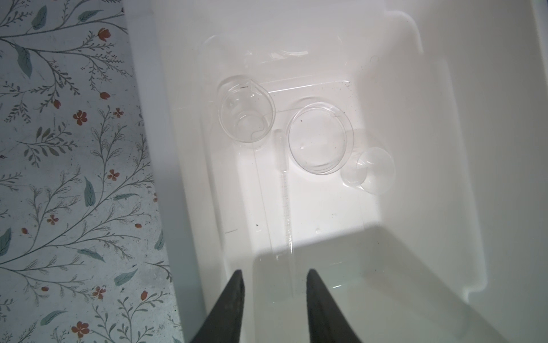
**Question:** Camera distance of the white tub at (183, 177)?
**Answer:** 9.3 cm

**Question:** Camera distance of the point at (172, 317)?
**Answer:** 25.4 cm

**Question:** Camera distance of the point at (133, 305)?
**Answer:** 24.9 cm

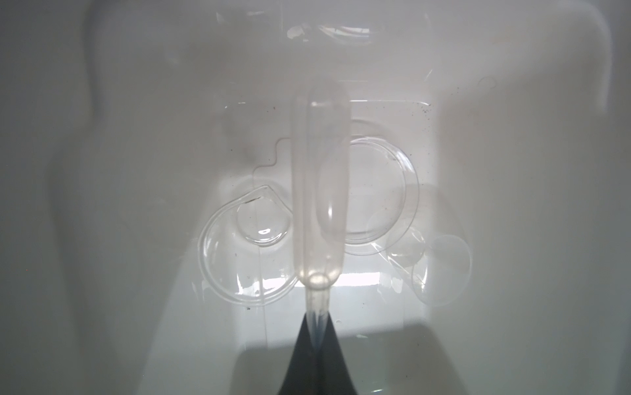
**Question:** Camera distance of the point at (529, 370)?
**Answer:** 13.6 cm

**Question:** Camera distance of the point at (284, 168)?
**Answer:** 18.5 cm

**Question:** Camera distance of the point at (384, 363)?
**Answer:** 23.1 cm

